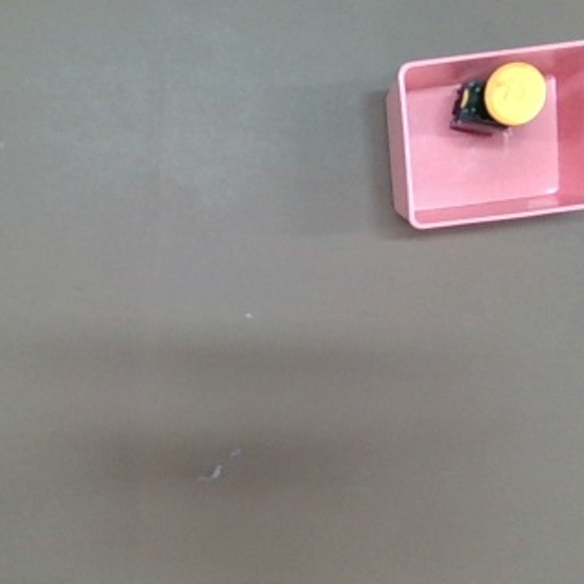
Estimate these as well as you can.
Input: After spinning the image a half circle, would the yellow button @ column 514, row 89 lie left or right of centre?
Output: Left
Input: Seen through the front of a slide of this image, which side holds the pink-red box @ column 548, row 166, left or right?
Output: Right
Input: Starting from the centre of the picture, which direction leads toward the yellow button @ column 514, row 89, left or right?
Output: Right
